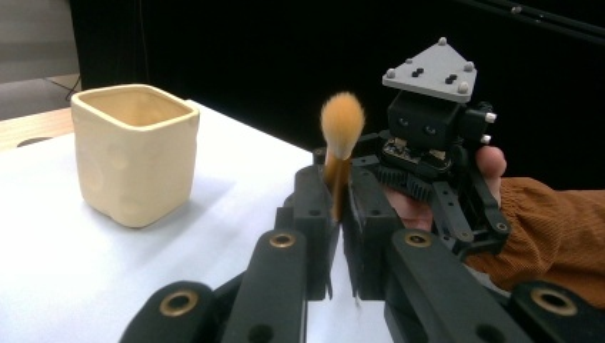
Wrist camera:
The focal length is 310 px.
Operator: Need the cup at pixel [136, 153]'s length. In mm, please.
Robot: about 139 mm
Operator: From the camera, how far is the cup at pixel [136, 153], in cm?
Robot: about 25 cm
